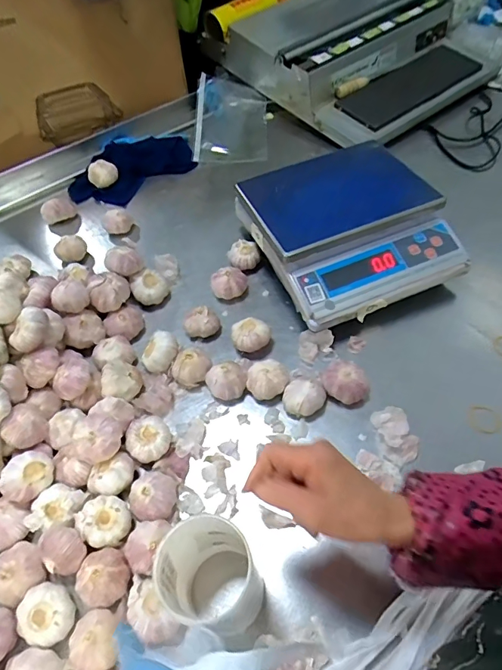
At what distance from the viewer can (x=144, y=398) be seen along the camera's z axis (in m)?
0.639

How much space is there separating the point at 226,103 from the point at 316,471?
108.8 cm

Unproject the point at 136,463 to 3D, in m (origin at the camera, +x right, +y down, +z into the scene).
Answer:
(-0.149, 0.168, 0.567)

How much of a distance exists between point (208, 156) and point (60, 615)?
3.012ft

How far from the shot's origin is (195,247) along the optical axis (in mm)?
838

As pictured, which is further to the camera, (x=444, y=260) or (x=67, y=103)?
(x=67, y=103)

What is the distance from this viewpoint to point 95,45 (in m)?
1.000

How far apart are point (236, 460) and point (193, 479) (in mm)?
60

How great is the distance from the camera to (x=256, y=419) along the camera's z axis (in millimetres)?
610

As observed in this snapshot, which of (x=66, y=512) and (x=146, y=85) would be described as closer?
(x=66, y=512)

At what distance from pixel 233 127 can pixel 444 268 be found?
2.274ft

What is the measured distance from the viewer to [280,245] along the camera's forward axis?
66.4cm

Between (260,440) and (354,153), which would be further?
(354,153)

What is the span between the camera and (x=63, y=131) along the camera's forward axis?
1.037 m

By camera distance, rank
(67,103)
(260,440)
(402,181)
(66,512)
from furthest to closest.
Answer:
(67,103) > (402,181) > (260,440) > (66,512)

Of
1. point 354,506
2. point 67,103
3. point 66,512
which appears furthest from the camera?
point 67,103

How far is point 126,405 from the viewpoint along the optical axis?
597mm

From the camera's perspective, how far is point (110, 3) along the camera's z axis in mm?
941

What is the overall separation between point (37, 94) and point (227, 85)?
1.491 feet

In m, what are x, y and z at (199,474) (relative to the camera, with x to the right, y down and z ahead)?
(-0.067, 0.180, 0.563)

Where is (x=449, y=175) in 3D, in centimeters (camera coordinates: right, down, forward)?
(47.5, -38.1, 104.2)

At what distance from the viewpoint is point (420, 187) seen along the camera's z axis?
77.9 cm

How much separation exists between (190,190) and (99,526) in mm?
707
